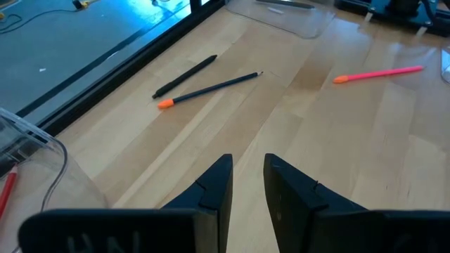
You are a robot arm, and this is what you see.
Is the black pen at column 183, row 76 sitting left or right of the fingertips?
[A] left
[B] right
[A] left
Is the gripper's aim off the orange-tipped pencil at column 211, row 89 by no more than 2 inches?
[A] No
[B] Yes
[B] Yes
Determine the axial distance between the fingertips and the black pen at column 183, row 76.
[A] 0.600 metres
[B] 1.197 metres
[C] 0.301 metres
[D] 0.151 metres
[C] 0.301 metres
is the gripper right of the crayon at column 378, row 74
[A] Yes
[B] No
[B] No
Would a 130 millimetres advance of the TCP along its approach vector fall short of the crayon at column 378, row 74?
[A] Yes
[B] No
[A] Yes
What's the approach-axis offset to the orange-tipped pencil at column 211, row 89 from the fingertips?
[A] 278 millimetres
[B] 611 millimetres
[A] 278 millimetres
